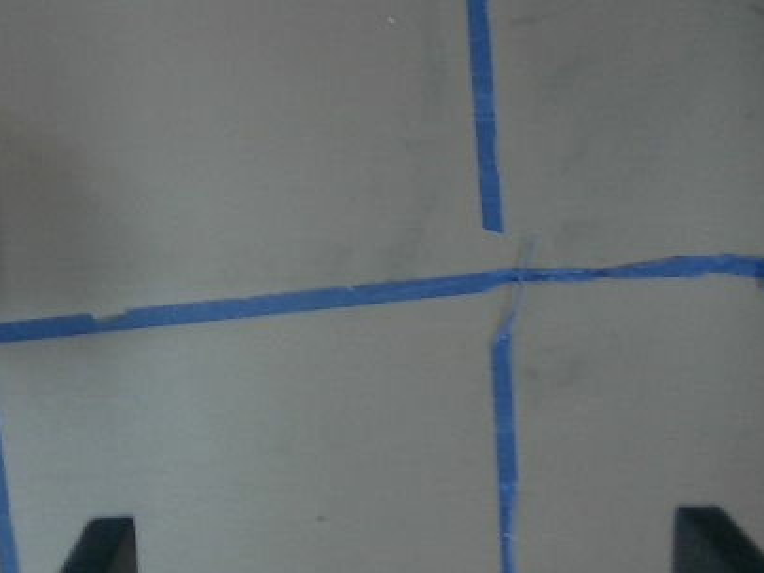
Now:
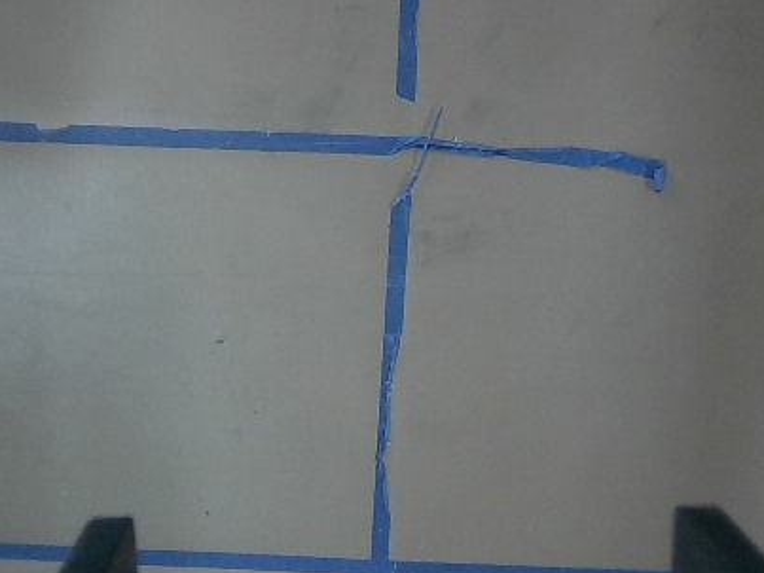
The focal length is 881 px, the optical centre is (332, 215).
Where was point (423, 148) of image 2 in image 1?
[518, 281]
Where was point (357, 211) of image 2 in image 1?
[454, 358]
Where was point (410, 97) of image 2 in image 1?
[497, 229]
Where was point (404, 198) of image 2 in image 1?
[503, 336]
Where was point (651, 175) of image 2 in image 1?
[762, 275]
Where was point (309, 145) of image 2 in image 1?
[395, 294]
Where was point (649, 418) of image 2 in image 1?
out of view
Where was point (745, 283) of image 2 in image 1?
out of view
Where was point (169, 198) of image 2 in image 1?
[248, 373]
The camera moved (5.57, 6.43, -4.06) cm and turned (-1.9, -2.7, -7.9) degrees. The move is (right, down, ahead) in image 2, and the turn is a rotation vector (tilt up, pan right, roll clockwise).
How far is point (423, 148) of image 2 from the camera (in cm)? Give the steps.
Same point in image 1: (518, 281)
Lens distortion: small
Without the rotation = (518, 281) rotated by (1.9, 2.7, 7.9) degrees = (552, 280)
Shift in y = 280 − 148 = 132 px
Pixels from centre = 280 − 215 = 65 px
Depth = (focal length × move down − pixels from centre × move ahead) / shift = (881 × 6.43 − 65 × (-4.06)) / 132 = (5664.83 − (-263.9)) / 132 = 5928.73 / 132 = 44.9 cm
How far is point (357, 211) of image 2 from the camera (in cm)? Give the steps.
Same point in image 1: (454, 358)
Lens distortion: small
Without the rotation = (454, 358) rotated by (1.9, 2.7, 7.9) degrees = (477, 347)
Shift in y = 347 − 211 = 136 px
Pixels from centre = 347 − 215 = 132 px
Depth = (focal length × move down − pixels from centre × move ahead) / shift = (881 × 6.43 − 132 × (-4.06)) / 136 = (5664.83 − (-535.92)) / 136 = 6200.75 / 136 = 45.6 cm
